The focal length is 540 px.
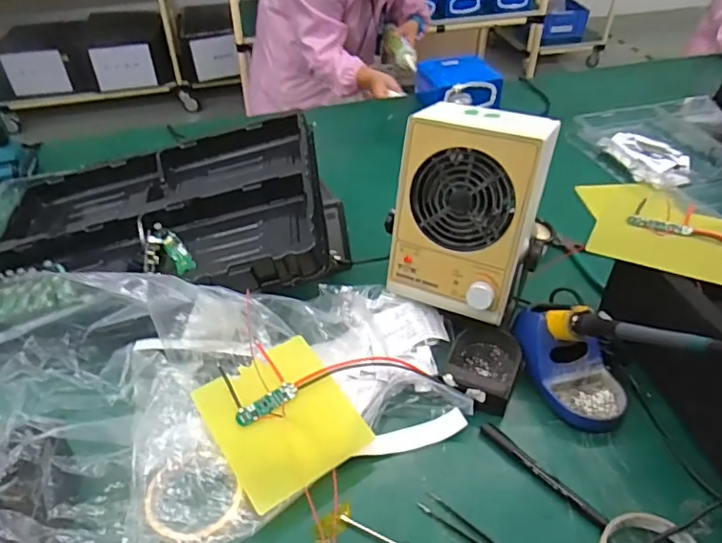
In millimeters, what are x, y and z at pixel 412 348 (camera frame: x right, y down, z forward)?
(59, 90, 632)

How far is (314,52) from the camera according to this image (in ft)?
4.45

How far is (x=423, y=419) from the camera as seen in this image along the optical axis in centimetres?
57.4

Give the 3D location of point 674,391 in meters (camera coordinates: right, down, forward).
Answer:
(0.314, 0.121, 0.560)

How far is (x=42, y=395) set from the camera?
1.582 ft

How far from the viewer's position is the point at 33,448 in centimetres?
41.7

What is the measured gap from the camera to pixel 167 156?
0.82 m

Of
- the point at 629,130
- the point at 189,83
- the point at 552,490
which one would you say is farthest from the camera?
the point at 189,83

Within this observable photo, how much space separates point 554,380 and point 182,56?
99.00 inches

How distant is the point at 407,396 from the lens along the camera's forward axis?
1.934 ft

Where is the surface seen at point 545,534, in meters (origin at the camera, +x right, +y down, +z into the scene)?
(0.161, 0.231, 0.476)

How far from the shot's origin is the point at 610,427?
559 millimetres

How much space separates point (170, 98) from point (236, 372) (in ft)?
8.05

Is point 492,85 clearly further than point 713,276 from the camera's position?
Yes

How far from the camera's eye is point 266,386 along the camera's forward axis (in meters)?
0.54

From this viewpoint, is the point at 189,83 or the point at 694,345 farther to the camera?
the point at 189,83

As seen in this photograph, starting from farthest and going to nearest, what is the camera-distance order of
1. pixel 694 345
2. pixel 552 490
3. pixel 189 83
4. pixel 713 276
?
pixel 189 83 → pixel 713 276 → pixel 552 490 → pixel 694 345

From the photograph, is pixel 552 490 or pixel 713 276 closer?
pixel 552 490

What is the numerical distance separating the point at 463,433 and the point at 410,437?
55 mm

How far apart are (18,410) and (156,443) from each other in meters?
0.12

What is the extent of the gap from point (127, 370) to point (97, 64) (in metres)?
2.44

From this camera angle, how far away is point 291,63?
1484mm

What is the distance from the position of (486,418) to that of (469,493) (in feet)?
0.27
